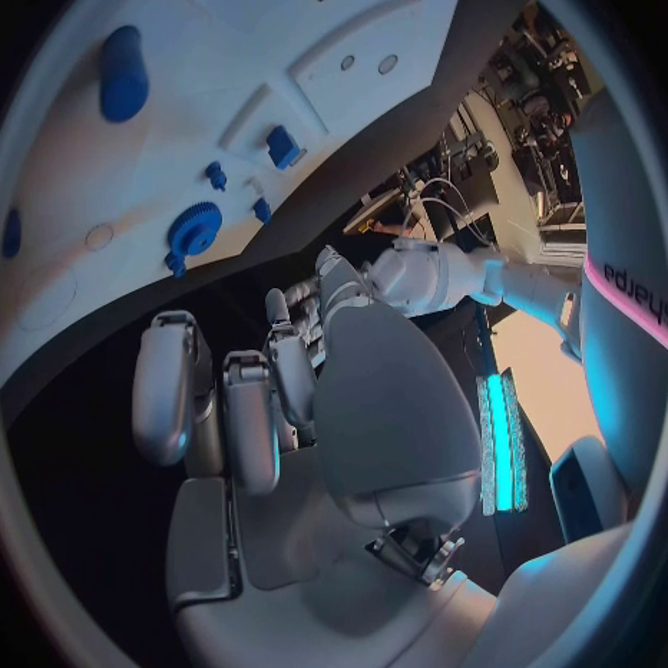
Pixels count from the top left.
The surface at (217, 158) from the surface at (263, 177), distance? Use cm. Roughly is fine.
7 cm.
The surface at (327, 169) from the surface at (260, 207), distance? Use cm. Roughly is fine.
13 cm.
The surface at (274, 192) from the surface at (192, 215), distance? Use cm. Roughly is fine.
13 cm.
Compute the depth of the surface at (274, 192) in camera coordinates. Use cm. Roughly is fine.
23 cm.
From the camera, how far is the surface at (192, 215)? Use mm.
138 mm.
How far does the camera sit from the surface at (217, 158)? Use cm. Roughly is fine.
11 cm.
